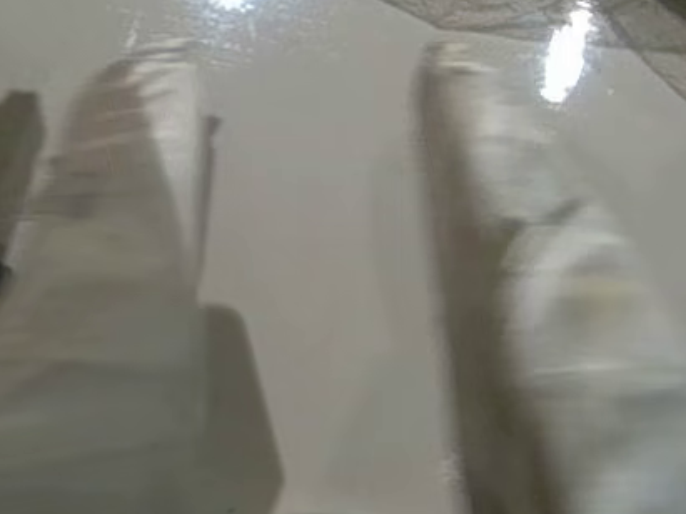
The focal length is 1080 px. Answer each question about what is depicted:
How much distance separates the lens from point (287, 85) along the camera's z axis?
0.208 m

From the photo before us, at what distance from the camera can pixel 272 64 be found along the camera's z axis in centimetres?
20.7

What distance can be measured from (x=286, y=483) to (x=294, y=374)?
2.2cm

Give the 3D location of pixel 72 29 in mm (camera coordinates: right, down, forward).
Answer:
(-50, -43, 195)

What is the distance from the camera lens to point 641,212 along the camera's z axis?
235 mm

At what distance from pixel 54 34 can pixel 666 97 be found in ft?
0.415

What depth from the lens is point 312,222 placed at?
215 millimetres

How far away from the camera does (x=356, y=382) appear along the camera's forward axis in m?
0.224

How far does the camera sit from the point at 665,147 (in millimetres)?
234

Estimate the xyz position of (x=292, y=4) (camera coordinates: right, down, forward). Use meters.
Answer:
(-0.010, -0.049, 0.205)

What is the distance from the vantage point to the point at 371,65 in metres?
0.212

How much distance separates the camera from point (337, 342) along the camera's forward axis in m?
0.221

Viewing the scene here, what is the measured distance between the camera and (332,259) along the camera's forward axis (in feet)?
0.715

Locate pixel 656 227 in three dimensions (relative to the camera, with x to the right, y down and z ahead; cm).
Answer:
(6.5, -0.7, 23.7)
